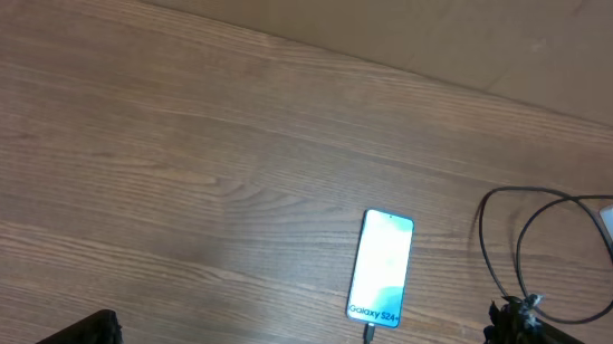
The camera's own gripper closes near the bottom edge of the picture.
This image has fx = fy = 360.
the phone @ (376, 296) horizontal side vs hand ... right
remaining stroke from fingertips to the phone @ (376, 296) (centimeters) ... 32.4
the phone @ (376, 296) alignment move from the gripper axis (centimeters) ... 11.1 right, 26.8 down
